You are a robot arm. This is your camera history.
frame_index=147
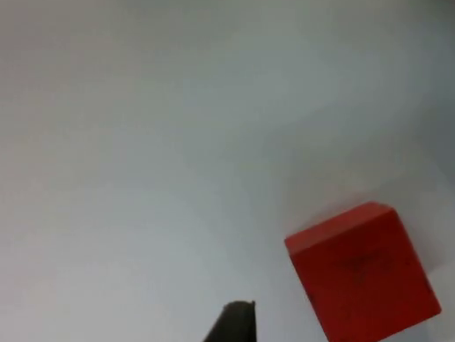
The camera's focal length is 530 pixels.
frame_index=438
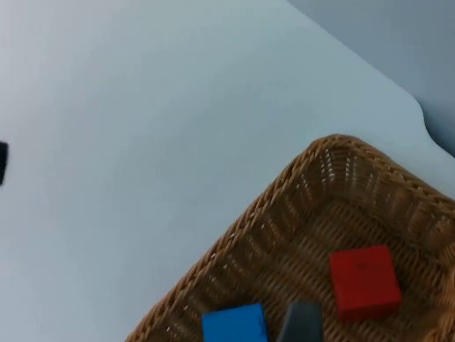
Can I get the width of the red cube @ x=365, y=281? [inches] roughly 2.0 inches
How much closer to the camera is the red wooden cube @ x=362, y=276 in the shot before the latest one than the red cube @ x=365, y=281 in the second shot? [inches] 8.4 inches
